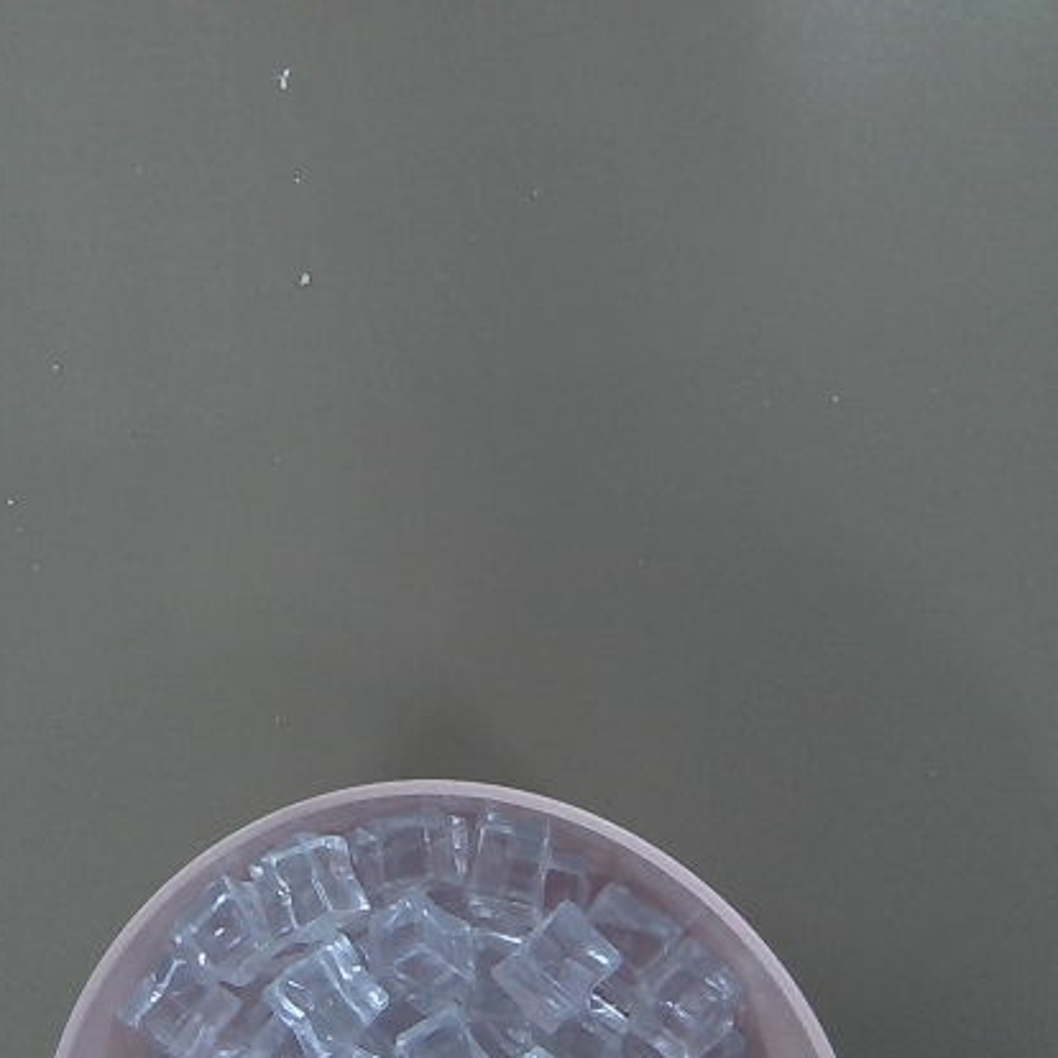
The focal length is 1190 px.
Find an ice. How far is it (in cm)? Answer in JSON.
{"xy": [555, 972], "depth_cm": 31.3}
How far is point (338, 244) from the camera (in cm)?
40.0
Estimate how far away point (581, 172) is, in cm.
39.0
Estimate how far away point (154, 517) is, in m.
0.40
